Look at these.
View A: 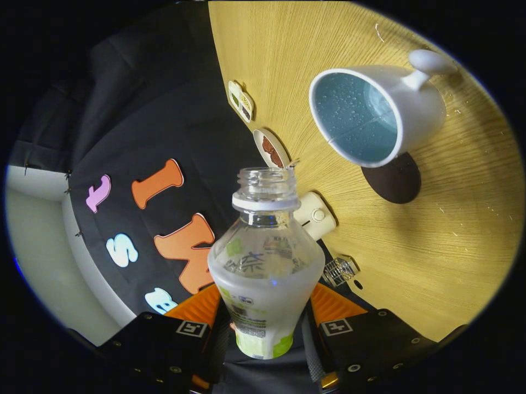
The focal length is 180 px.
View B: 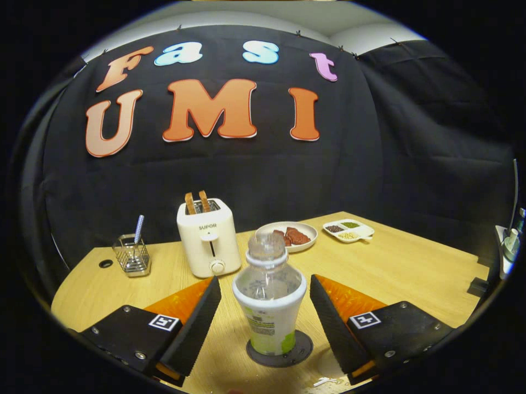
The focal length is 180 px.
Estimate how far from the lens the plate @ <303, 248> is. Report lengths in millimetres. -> Approx. 436mm
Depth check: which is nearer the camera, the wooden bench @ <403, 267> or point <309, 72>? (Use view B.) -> The wooden bench @ <403, 267>
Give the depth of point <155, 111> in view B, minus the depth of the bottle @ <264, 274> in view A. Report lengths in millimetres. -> 402mm
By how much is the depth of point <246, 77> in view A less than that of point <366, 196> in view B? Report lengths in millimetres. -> 547mm
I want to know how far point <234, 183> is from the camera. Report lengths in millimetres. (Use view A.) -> Approx. 707mm
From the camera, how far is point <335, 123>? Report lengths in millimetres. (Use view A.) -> Approx. 119mm
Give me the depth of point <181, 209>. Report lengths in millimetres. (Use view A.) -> Approx. 697mm
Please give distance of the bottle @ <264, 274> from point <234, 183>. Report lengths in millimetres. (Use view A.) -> Approx. 652mm
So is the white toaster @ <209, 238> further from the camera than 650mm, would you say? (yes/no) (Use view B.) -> No
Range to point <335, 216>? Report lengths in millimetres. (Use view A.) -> Approx. 413mm
